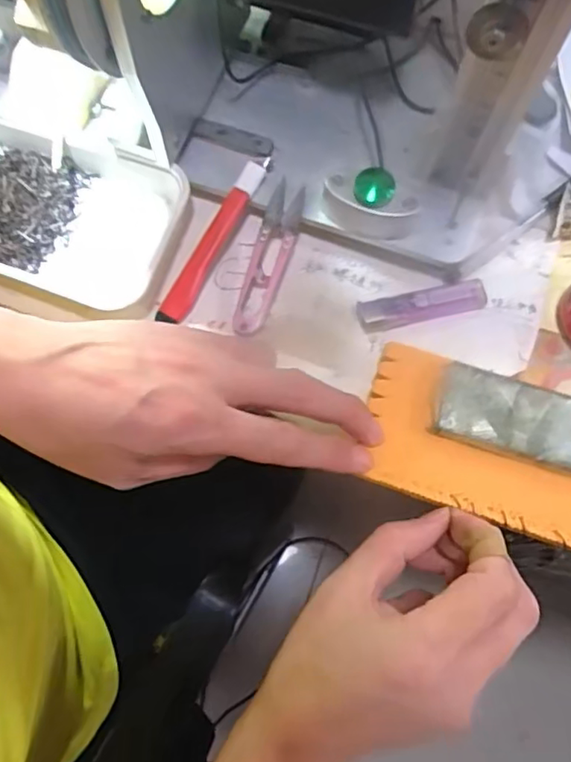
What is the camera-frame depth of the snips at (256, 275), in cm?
37.6
